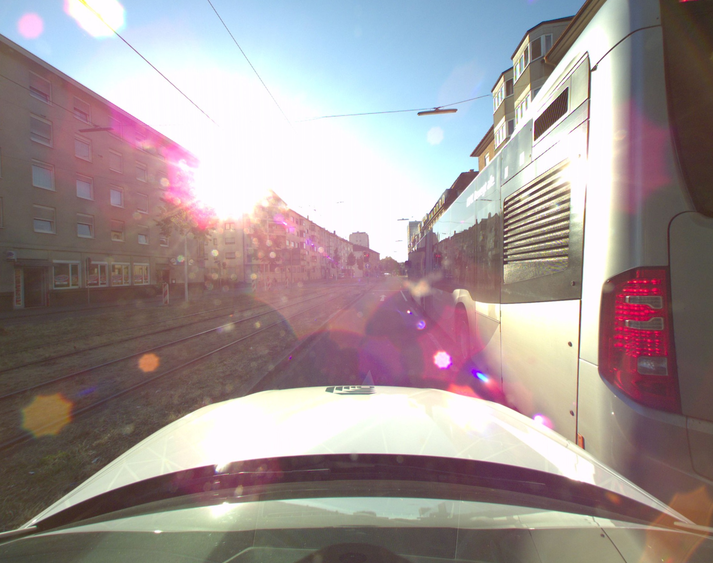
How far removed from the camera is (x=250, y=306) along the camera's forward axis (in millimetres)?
14798

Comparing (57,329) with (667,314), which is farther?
(57,329)

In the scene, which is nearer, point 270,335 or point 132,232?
point 270,335

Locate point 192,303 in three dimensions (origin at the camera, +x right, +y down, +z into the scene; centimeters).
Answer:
(-882, 116, 1579)

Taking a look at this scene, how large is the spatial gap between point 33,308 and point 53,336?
1475 cm

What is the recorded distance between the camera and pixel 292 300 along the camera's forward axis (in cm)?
1793

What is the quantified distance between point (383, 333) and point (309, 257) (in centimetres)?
7129

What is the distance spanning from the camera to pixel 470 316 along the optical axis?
4.25m

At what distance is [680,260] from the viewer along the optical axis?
5.03 feet

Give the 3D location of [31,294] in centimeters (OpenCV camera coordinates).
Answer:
(-2045, 84, 1807)

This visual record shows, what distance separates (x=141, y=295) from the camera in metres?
24.9

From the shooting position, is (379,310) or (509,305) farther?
(379,310)

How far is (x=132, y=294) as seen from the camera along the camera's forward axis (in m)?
24.1

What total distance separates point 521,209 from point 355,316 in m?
8.29

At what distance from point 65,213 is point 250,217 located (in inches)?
1413

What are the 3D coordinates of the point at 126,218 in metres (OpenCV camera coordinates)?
(-18.75, -5.11, 23.55)

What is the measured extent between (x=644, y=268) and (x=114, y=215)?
29.6 m

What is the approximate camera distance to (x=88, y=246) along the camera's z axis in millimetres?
20354

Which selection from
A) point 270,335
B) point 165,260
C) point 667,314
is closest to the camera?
point 667,314

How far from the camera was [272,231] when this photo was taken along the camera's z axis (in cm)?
5647

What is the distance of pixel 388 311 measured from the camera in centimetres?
1199

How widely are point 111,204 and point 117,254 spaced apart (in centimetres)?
383

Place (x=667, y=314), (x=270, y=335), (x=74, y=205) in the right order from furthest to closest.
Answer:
(x=74, y=205) → (x=270, y=335) → (x=667, y=314)
